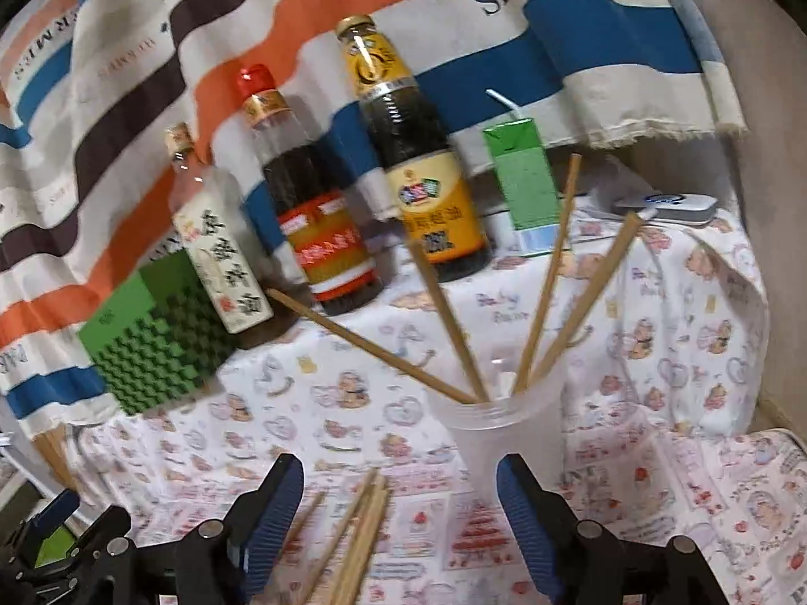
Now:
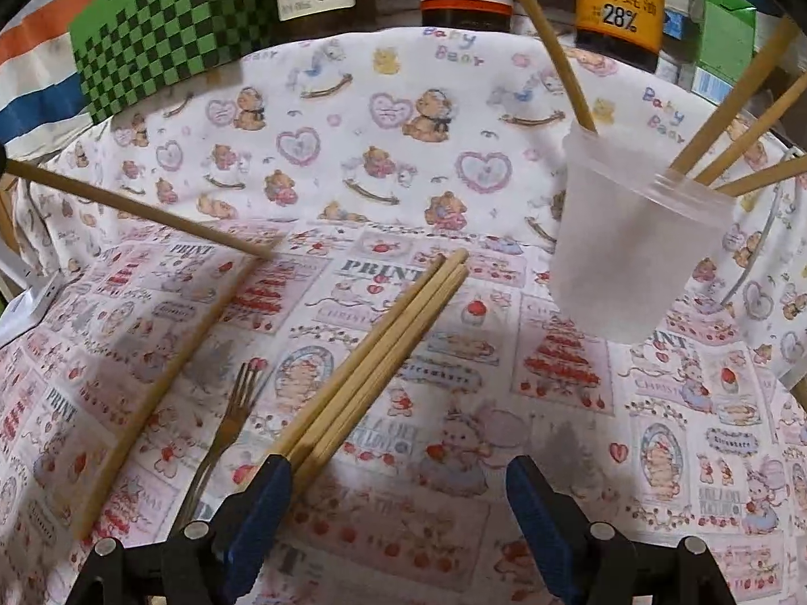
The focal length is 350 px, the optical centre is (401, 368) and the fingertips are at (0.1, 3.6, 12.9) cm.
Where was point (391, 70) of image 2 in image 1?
[313, 369]
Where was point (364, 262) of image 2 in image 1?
[347, 503]
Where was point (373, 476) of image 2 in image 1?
out of view
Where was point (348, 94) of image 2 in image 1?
[295, 390]
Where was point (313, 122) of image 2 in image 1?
[283, 412]
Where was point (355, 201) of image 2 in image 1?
[333, 455]
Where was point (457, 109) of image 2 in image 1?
[366, 380]
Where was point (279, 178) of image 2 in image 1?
[277, 449]
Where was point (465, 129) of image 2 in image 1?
[377, 391]
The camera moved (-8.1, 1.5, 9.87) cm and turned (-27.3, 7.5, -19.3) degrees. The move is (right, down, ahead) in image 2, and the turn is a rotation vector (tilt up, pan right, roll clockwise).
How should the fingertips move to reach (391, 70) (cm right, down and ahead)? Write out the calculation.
Same point in image 1: (313, 369)
Lens distortion: large, but it has little effect on this depth
Corrected for the turn = (313, 369) rotated by (27.3, -7.5, 19.3) degrees = (282, 141)
Shift in x = 282 − 391 = -109 px
Pixels from centre = 282 − 401 = -119 px
Depth = (focal length × move right − pixels from centre × move ahead) ÷ shift = (350 × (-8.1) − (-119) × 9.87) ÷ (-109) = (-2835 − (-1174.53)) ÷ (-109) = -1660.47 ÷ (-109) = 15.2 cm
Right of the camera ≈ -0.6 cm
Down from the camera ≈ -17.8 cm
From the fingertips = (right, down, depth) − fingertips = (-0.6, -17.8, 15.2) − (0.1, 3.6, 12.9) = (-0.7, -21.4, 2.3) cm
Between the fingers? no
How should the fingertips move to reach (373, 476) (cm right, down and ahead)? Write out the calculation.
Same point in image 1: out of view, so can't triangulate
Depth by eye ≈ 13.0 cm
Right of the camera ≈ -1.1 cm
Down from the camera ≈ 4.2 cm
From the fingertips = (right, down, depth) − fingertips = (-1.1, 4.2, 13.0) − (0.1, 3.6, 12.9) = (-1.2, 0.6, 0.1) cm
Between the fingers? yes
